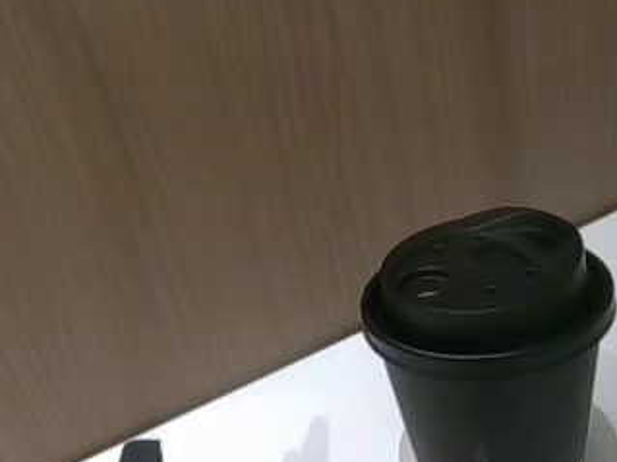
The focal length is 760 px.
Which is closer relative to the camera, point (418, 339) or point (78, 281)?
point (418, 339)

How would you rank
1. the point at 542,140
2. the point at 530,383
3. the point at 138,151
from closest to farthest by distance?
1. the point at 530,383
2. the point at 138,151
3. the point at 542,140

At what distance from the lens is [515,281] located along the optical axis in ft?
0.838

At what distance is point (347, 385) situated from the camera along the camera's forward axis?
406 millimetres

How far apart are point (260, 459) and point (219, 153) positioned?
0.152m

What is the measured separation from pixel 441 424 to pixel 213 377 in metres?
0.180

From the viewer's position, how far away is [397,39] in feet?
1.338

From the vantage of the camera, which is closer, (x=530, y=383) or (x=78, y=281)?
(x=530, y=383)

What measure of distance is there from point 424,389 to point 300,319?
0.585 ft

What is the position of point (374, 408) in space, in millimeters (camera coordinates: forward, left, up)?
(383, -34, -91)

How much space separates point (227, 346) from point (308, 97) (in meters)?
0.140

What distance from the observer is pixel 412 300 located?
25.9cm

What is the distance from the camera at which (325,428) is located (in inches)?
14.83

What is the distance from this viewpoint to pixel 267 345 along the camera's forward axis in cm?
42.7

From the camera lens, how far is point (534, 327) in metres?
0.244

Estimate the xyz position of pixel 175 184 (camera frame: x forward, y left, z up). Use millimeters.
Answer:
(374, 65, 22)

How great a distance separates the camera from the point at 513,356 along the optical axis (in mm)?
240

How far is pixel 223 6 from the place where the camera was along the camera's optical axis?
0.360 metres

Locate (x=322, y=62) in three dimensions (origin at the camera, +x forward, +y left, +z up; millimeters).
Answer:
(392, -7, 83)

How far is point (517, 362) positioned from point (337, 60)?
0.207 meters

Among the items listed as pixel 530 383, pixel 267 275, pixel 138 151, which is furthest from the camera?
pixel 267 275

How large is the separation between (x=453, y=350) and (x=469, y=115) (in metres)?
0.227

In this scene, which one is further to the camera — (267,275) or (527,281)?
(267,275)
